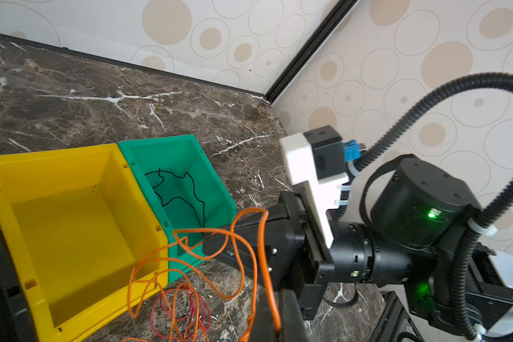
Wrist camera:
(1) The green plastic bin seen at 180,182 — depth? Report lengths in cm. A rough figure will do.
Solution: 43 cm
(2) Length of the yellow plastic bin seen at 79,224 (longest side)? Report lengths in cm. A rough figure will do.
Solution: 18 cm
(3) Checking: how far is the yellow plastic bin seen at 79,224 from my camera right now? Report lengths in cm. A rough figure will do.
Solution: 31 cm
